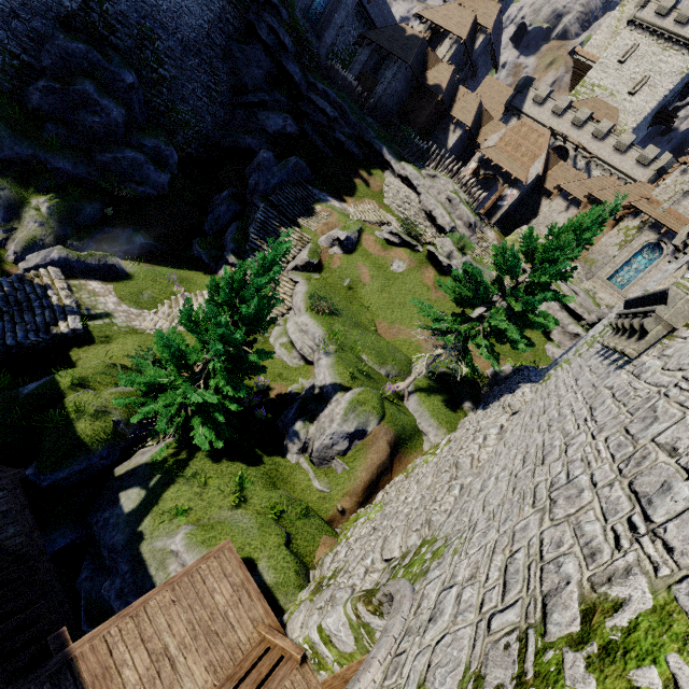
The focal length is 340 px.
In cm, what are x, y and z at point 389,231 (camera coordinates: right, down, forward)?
(332, -837, 2562)

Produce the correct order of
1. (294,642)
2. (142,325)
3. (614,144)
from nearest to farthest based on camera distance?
(294,642), (142,325), (614,144)

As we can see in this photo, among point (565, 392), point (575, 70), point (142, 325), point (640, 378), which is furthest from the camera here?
point (575, 70)

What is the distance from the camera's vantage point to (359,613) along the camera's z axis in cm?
624

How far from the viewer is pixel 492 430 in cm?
1068

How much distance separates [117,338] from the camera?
49.4ft

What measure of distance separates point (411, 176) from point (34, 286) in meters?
28.1

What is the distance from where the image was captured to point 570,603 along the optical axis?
8.43ft

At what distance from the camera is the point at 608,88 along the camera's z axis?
1801 inches

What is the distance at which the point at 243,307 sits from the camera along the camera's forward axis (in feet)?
31.1

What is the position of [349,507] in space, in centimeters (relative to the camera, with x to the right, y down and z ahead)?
(16, 554, 1170)

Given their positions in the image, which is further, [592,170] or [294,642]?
[592,170]

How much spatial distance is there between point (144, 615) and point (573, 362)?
13630mm

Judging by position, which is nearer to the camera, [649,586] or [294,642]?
[649,586]

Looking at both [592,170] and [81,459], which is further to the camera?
[592,170]

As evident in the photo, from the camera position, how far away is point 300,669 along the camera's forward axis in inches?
266

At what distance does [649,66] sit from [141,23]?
57.9m

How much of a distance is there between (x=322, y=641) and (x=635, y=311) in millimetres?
9515

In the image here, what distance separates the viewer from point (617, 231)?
25812 mm

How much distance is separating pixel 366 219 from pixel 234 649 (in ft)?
86.3

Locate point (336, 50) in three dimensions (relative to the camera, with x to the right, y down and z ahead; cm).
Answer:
(-103, -3753, 4391)

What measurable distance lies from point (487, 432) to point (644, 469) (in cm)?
777

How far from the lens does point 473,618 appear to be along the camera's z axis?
338cm
